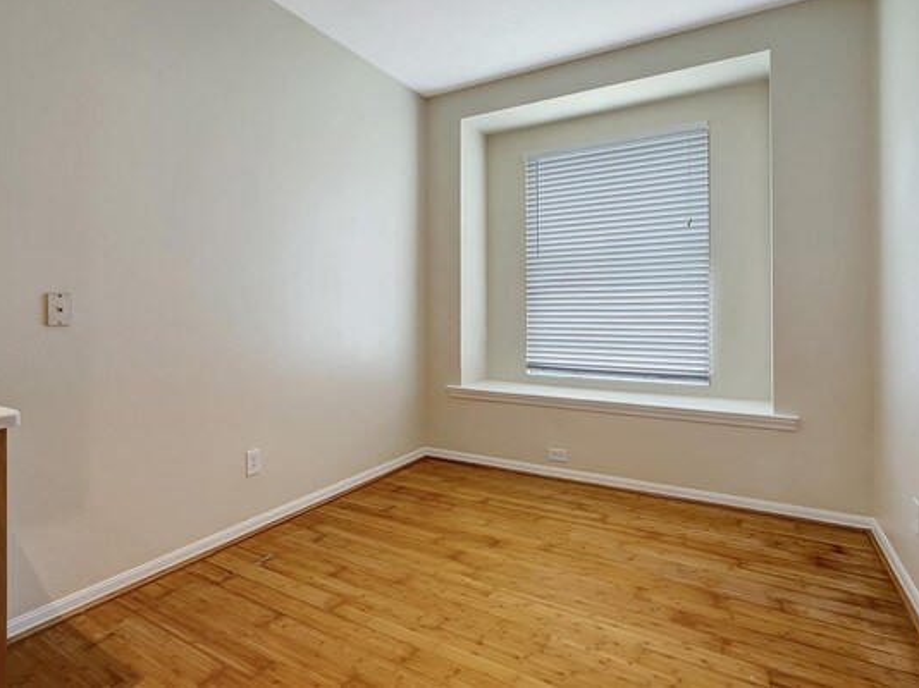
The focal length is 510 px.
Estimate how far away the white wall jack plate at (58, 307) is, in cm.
186.2
